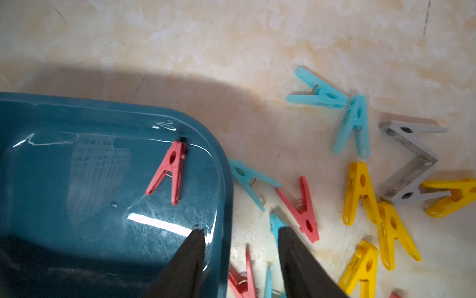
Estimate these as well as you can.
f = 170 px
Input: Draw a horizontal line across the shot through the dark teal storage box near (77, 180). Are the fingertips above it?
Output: No.
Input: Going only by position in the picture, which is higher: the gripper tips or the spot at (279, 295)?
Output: The gripper tips are higher in the picture.
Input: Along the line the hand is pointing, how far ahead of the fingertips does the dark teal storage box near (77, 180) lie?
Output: Looks like 73 mm.
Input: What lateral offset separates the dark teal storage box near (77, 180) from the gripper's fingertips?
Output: Just about 168 mm to the left.
